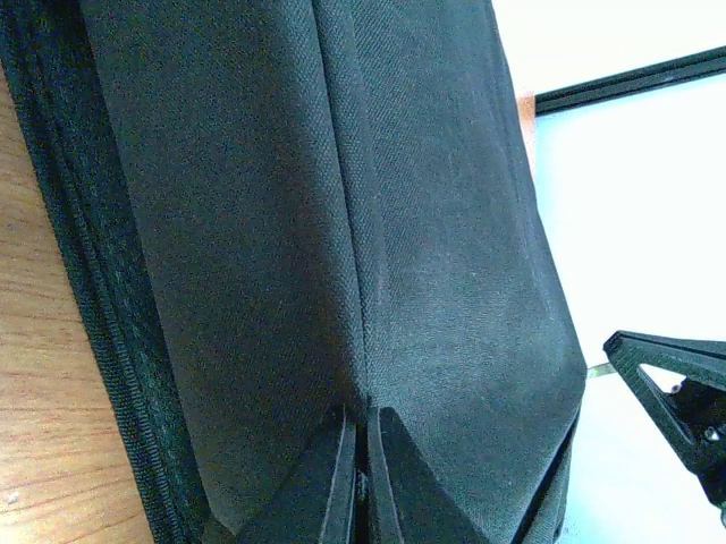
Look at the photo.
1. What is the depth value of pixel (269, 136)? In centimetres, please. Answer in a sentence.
It's about 9.1 cm away.
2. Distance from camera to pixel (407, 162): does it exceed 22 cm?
no
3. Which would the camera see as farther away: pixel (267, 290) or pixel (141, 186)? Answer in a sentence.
It would be pixel (141, 186).
